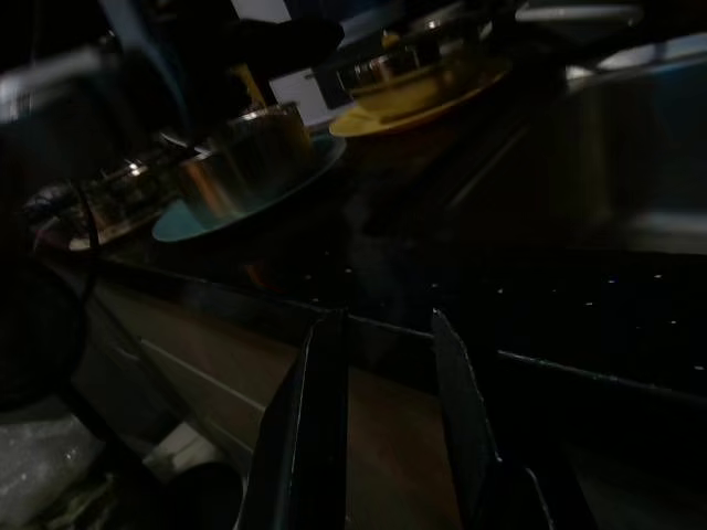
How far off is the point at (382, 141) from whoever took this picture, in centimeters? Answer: 47.0
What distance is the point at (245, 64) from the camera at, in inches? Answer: 11.4
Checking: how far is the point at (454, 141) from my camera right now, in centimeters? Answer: 39.9
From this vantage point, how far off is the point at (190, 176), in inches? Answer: 15.3
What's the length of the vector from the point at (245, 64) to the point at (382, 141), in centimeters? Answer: 20.8
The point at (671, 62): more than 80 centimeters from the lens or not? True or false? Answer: False.
